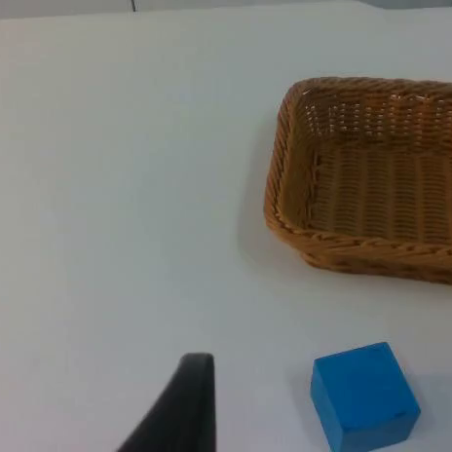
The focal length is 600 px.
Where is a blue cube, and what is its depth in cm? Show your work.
Location: (363, 396)
Opposite edges: (316, 414), (408, 384)
Span in pixels = √((408 − 316)² + (414 − 384)²) = 97 px
True span ≈ 6.4 cm
Depth = focal length × true span ÷ span in pixels = 600 × 6.4 ÷ 97 = 39.6 cm
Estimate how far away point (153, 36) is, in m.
0.709
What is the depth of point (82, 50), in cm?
69.5
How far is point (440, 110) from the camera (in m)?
0.530
